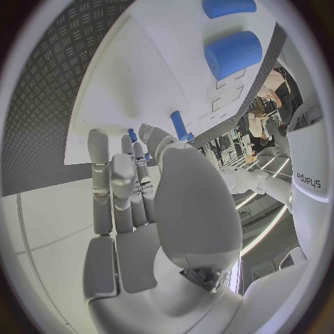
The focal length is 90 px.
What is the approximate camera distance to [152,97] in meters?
0.106

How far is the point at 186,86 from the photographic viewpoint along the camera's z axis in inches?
4.26

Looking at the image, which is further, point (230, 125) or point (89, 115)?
point (230, 125)

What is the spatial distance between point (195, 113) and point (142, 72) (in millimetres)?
143

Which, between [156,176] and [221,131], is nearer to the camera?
[221,131]

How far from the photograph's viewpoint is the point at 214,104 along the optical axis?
14.2 centimetres

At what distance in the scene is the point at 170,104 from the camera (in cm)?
13.2

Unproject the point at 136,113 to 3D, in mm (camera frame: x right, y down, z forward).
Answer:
(-39, -60, 121)

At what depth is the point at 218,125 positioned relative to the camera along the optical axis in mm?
369

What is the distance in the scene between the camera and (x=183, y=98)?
0.428ft

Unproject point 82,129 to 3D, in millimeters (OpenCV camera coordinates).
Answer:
(-108, -39, 92)

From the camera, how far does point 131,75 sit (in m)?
0.070

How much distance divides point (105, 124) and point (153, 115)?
0.075 m

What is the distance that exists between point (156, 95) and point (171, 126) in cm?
9.8

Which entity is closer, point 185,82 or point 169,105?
point 185,82

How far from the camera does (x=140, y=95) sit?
97 mm

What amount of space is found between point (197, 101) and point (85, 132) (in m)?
0.184
